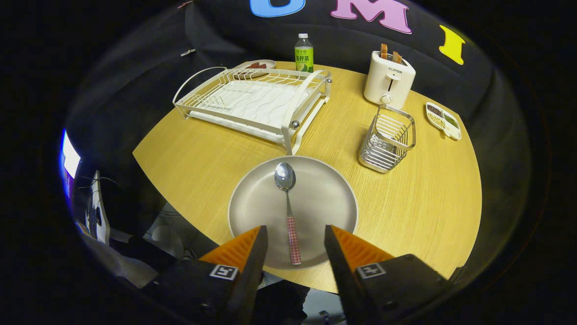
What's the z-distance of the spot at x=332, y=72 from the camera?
20.8 in
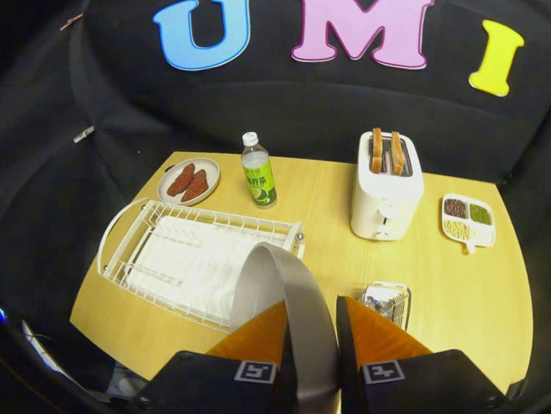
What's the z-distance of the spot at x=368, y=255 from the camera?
17.7 in
